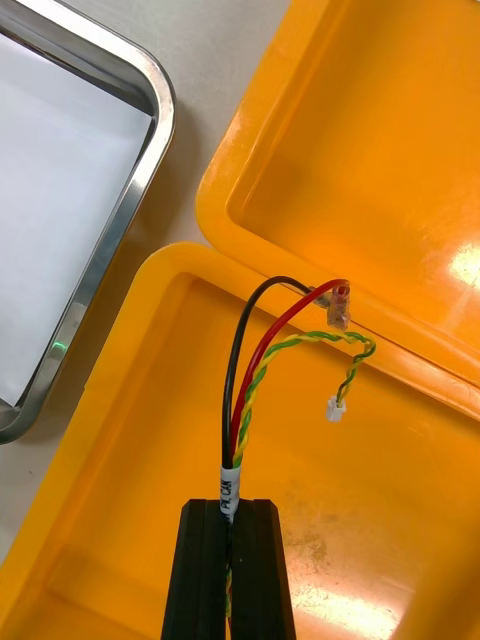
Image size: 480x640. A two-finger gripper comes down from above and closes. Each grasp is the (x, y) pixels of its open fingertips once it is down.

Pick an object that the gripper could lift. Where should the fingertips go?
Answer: [[321, 376], [355, 404]]

